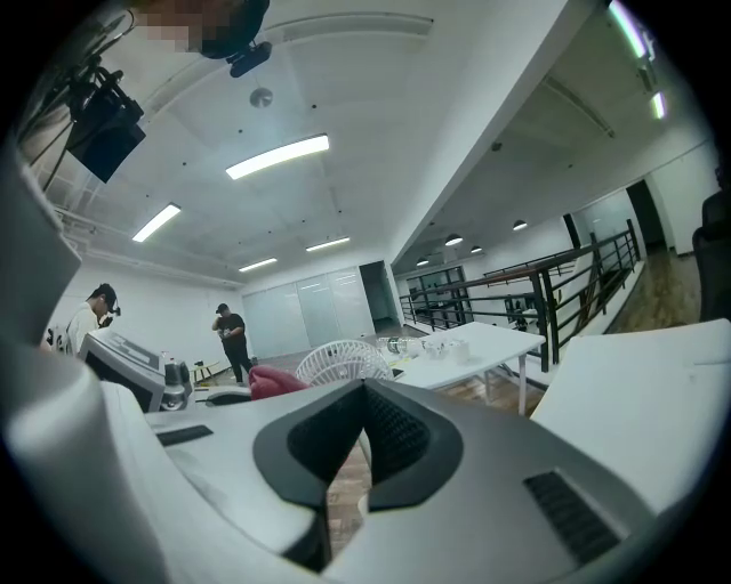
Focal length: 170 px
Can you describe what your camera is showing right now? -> Past my gripper's jaws, a fisheye view shows a bright, white-walled room with white tables, a dark railing on the right and people standing on the left.
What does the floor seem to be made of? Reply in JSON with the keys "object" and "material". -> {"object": "floor", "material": "wood or wood-look planks"}
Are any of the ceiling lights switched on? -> Yes, several of the ceiling lights are lit.
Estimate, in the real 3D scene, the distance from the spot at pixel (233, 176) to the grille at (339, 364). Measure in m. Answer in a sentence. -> It comes to 2.28m.
